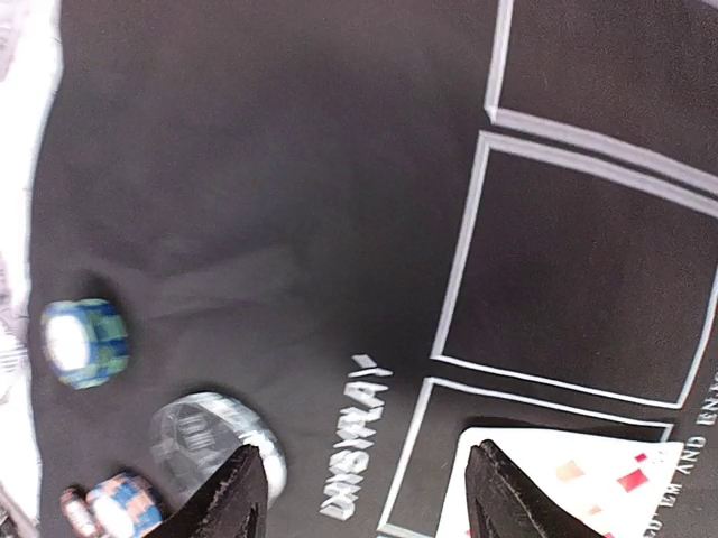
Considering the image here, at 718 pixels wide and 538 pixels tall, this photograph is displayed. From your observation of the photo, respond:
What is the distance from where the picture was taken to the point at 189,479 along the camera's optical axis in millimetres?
146

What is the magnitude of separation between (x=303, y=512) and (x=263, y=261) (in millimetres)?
106

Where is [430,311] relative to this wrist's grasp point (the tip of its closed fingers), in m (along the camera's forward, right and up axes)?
(0.025, 0.021, 0.038)

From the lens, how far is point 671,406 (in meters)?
0.098

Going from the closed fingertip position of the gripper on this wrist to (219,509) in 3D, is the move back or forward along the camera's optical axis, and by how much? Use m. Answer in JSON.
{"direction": "back", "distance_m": 0.031}

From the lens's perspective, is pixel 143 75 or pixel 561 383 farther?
pixel 143 75

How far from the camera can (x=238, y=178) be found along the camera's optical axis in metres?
0.131

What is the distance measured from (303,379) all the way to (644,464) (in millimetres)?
132

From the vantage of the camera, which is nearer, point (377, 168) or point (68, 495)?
point (377, 168)

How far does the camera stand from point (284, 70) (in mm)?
118

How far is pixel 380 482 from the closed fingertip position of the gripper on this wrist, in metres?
0.044

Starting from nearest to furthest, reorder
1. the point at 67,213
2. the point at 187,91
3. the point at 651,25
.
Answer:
the point at 651,25, the point at 187,91, the point at 67,213

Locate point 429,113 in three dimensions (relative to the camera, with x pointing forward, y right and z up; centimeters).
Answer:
(11.0, 2.1, 4.7)

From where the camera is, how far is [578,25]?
89 mm

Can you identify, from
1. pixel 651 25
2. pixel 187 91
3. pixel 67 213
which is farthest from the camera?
pixel 67 213

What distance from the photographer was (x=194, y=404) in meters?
0.139

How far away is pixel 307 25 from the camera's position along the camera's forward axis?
112mm

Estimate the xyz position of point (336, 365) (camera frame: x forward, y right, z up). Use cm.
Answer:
(12.8, -0.8, -3.4)

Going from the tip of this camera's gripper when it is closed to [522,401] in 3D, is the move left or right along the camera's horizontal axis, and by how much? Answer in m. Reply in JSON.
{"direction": "right", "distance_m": 0.052}

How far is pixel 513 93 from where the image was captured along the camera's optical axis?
0.334 ft

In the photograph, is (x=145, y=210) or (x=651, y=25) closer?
(x=651, y=25)

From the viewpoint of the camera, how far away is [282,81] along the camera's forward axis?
120 mm

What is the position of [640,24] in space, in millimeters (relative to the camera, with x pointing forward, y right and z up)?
(83, 90, 79)

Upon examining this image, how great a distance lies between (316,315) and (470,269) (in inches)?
2.09

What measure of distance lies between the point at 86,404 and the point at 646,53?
0.302 meters

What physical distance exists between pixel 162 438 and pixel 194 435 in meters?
0.023

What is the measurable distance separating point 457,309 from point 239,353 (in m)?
0.082
